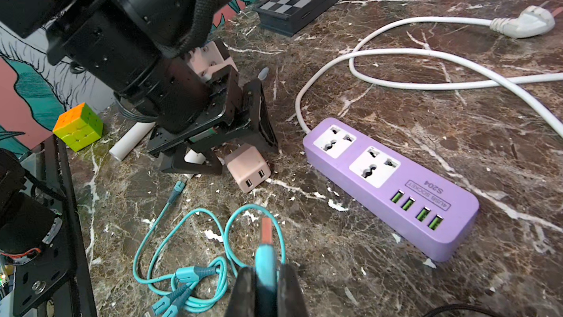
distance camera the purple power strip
I'd estimate 216 millimeters.
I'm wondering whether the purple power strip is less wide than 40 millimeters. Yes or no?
no
